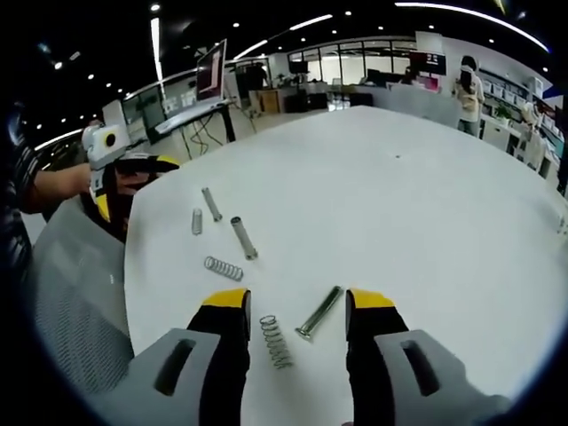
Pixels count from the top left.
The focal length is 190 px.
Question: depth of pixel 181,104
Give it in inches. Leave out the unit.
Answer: 141.9

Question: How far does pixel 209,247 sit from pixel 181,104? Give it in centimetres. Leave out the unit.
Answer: 512.6

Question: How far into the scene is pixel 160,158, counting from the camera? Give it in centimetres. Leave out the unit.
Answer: 26.6

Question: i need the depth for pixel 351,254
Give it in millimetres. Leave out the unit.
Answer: 197

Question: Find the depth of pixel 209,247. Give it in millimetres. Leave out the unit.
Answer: 237

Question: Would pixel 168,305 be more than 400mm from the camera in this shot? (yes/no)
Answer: no

